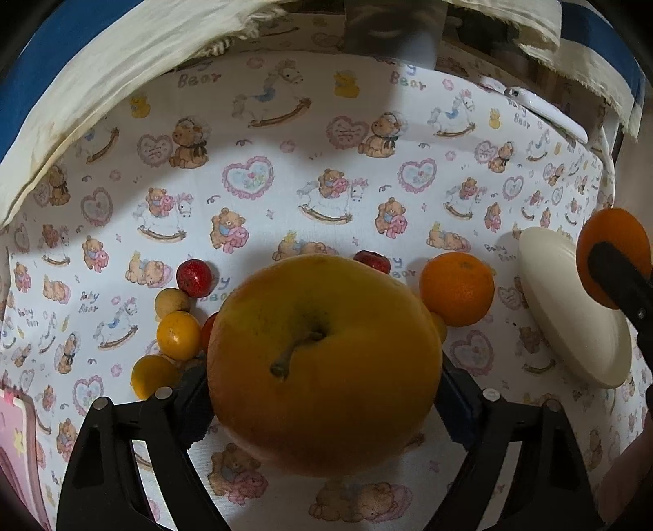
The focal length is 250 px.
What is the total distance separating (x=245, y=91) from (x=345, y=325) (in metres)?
0.140

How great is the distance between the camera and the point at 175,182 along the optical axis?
0.480 ft

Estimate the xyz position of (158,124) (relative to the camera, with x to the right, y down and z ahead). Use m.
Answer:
(-0.106, -0.095, 0.113)

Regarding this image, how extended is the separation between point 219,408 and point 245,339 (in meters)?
0.026

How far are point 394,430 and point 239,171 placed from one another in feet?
0.553

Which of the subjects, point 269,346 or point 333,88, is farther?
point 333,88

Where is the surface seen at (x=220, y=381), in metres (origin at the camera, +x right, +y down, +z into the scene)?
(-0.032, 0.033, 0.067)

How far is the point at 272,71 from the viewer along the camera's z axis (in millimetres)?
110

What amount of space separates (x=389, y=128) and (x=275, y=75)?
0.278ft

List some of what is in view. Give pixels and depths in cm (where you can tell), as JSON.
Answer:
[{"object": "white cloth", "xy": [285, 172], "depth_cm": 16.3}, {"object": "cream plate", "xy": [571, 310]}, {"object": "big yellow apple", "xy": [324, 363], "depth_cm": 6.4}, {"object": "red berry", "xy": [194, 278], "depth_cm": 14.7}]

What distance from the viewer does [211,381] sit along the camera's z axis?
70 millimetres

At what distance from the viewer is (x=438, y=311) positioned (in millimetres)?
139

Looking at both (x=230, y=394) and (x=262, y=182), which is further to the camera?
(x=262, y=182)

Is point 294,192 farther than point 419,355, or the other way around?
point 294,192

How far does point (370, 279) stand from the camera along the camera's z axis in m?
0.084

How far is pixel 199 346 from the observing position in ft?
0.403

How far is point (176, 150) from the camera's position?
0.130 m

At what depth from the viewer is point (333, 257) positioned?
9.2 cm
